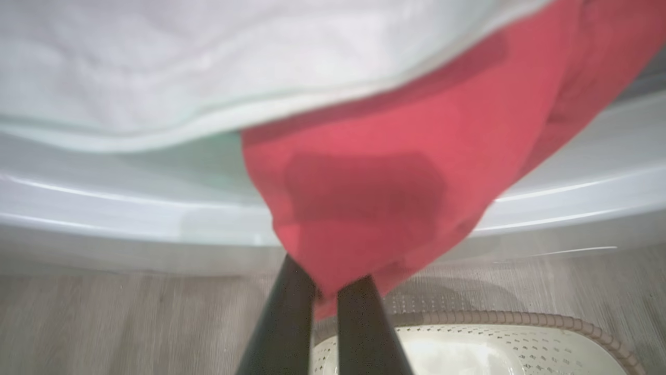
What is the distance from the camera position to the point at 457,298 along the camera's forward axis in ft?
1.145

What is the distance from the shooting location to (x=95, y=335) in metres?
0.378

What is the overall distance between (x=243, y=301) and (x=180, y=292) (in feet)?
0.346

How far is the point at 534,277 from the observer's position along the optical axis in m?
0.351

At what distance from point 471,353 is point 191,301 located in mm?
397

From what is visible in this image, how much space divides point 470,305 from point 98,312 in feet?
1.873

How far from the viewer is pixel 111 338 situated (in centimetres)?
37.4

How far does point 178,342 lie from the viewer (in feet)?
1.184

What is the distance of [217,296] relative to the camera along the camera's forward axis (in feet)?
1.258

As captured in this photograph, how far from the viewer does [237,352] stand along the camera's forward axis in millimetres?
351

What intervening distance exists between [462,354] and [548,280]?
0.166 m

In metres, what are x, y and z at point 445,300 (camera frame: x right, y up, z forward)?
(0.157, -0.168, 0.350)

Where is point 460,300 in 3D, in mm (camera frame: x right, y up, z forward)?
(177, -167, 348)

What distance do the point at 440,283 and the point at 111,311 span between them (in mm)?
513

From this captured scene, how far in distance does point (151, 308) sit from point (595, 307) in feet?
2.118

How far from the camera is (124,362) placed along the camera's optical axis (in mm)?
357

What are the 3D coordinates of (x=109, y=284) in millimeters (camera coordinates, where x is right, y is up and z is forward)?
(-372, -177, 412)

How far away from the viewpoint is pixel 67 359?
0.366 meters
